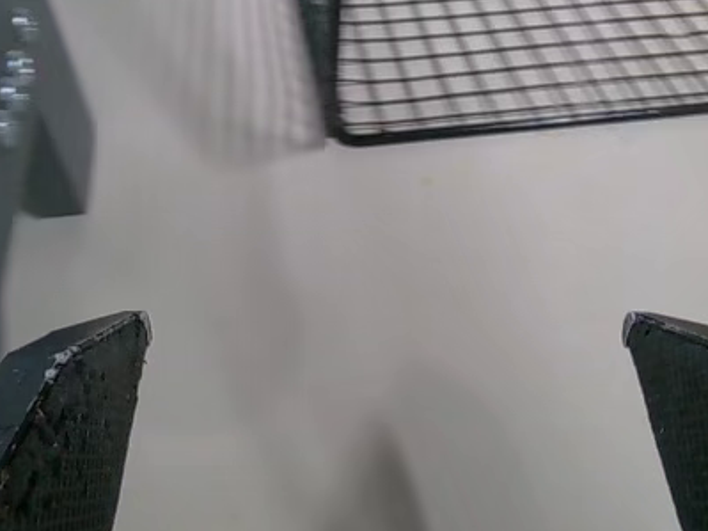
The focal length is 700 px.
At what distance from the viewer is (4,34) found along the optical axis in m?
0.16

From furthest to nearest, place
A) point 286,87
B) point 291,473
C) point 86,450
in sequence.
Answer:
point 286,87 > point 291,473 > point 86,450

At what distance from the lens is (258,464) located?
15.1cm

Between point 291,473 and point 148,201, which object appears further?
point 148,201

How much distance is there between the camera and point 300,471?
0.15 m

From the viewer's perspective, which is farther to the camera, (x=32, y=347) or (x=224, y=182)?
(x=224, y=182)

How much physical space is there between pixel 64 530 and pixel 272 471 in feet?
0.27

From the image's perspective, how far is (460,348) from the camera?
0.565ft

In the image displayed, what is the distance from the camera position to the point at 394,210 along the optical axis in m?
0.20

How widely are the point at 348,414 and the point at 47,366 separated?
0.10 m

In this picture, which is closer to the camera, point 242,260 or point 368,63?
point 242,260

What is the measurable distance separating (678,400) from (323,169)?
5.56 inches

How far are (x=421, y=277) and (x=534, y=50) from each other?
118mm

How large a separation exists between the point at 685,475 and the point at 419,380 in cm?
8.2

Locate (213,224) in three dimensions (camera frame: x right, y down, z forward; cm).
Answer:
(-4.0, -1.2, 19.8)

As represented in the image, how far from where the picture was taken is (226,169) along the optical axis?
0.702ft

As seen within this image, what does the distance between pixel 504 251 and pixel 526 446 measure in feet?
0.19

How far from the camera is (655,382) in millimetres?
98

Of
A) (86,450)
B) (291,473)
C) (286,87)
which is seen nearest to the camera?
(86,450)

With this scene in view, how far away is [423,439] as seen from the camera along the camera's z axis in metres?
0.16

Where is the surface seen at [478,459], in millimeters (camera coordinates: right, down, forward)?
(27, 42, 153)

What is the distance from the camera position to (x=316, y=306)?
0.18 m

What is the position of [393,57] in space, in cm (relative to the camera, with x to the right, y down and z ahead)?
(1.4, -7.4, 25.4)
